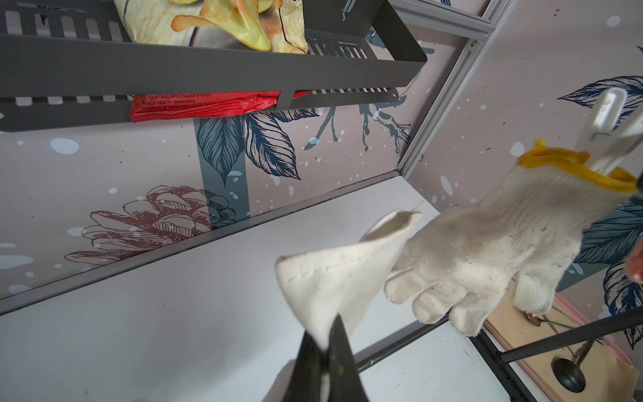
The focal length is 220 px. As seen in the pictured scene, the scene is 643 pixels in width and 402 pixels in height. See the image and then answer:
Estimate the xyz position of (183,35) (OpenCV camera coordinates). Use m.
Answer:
(-0.092, -0.102, 0.152)

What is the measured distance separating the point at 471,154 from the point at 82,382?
899 millimetres

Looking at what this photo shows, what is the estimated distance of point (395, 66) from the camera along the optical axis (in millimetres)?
260

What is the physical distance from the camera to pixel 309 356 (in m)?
0.071

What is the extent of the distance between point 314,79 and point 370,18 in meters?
0.201

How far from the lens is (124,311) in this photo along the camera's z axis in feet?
1.155

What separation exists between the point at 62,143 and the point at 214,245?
0.258m

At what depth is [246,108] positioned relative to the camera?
0.210 m

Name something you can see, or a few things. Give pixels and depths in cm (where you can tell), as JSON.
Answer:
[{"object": "cream knitted cotton glove", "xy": [487, 250], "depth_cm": 16.2}, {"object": "white peg", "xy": [605, 115]}]

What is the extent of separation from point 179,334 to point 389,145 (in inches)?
27.40

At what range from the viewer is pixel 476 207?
0.178m

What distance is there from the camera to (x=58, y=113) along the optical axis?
0.475 ft

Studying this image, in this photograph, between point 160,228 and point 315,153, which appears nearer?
point 160,228

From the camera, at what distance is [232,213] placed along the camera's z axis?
1.702 ft

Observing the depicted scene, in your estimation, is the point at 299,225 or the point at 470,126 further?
the point at 470,126

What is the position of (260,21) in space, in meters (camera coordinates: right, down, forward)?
(-0.049, -0.134, 0.185)

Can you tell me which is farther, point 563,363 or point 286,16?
point 563,363

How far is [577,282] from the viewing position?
54.2 cm
